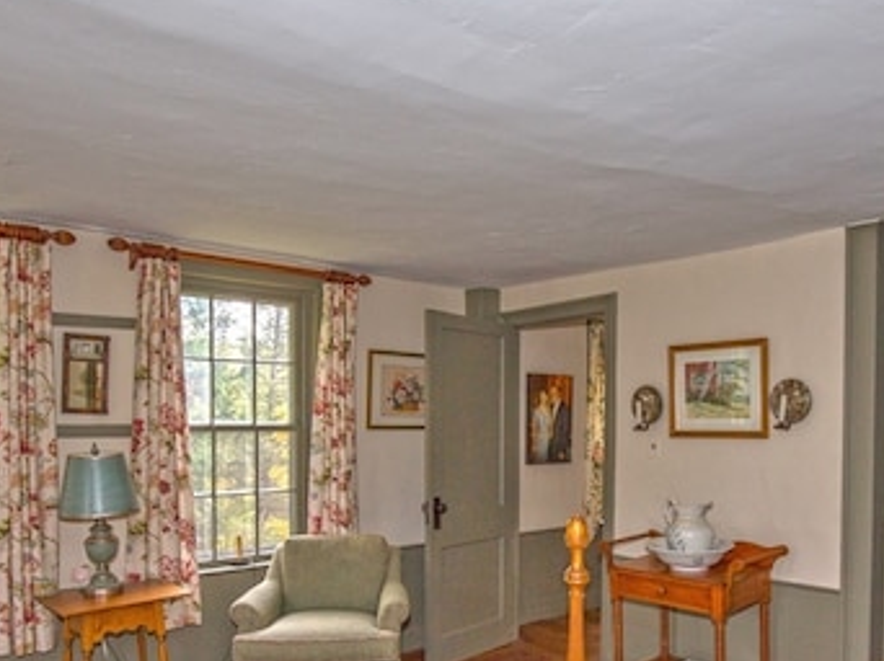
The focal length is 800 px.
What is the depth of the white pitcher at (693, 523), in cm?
381.2
